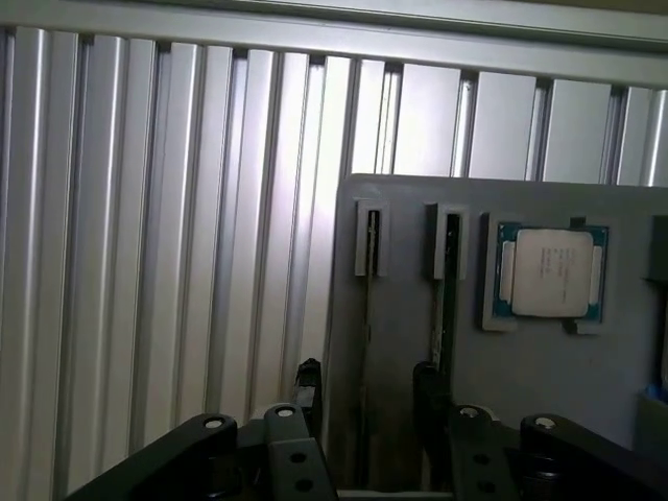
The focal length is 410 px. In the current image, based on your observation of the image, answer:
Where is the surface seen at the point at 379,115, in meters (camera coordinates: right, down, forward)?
(0.024, -0.073, 0.213)

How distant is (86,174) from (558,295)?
0.810ft

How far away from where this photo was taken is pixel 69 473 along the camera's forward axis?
0.717ft

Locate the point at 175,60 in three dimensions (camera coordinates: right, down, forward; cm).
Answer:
(-8.2, -10.1, 21.2)

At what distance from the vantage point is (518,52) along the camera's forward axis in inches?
8.29

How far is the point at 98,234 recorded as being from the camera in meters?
0.215

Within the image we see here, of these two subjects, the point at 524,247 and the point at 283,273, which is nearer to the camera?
the point at 524,247

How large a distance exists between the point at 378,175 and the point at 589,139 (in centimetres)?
11.3

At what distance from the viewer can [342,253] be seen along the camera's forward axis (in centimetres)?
21.1

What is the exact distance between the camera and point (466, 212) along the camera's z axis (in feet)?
0.599

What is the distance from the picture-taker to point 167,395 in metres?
0.218

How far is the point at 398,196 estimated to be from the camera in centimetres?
20.7

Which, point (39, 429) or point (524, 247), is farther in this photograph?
point (39, 429)

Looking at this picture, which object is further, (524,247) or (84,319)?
(84,319)

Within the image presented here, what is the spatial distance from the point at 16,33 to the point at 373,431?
0.277 m

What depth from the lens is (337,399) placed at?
21.3cm

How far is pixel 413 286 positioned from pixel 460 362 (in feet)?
0.153

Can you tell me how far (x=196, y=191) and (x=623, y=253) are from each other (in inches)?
8.76

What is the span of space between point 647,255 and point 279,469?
218 millimetres

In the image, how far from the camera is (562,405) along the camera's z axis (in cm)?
21.2

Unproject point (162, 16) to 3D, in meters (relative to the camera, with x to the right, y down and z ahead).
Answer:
(-0.089, -0.124, 0.211)
